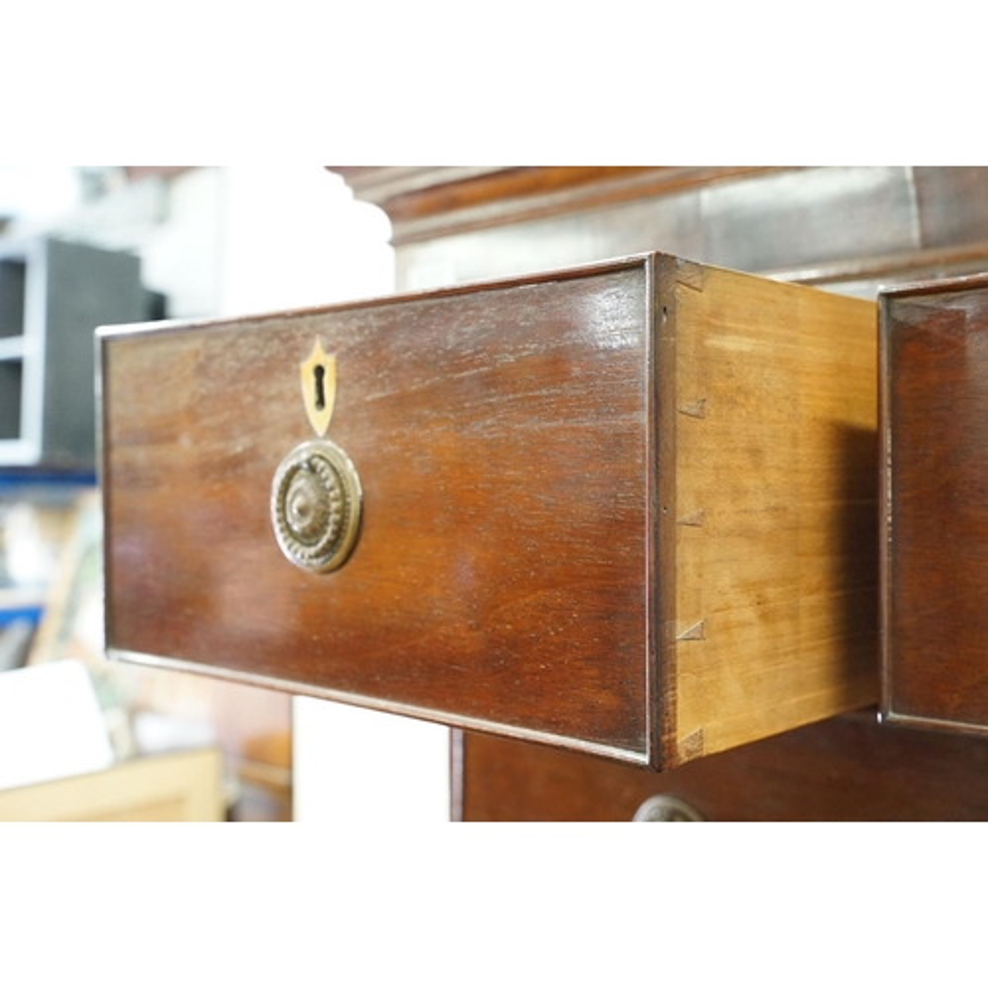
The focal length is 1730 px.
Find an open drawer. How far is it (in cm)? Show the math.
Pixel: (508, 504)
Edge pixels: (105, 493), (870, 516)
Span in the image = √((870 - 105)² + (516 - 493)²) = 765 px
True span ≈ 27.9 cm
Depth = focal length · true span / span in the image = 1730 · 27.9 / 765 = 63.1 cm
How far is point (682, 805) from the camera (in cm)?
79.3
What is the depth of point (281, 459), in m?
0.70
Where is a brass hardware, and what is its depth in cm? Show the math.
Pixel: (317, 506)
Edge pixels: (317, 441), (317, 572)
Span in the image = 572 - 441 = 131 px
True span ≈ 5.1 cm
Depth = focal length · true span / span in the image = 1730 · 5.1 / 131 = 67.4 cm
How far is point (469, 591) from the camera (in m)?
0.63
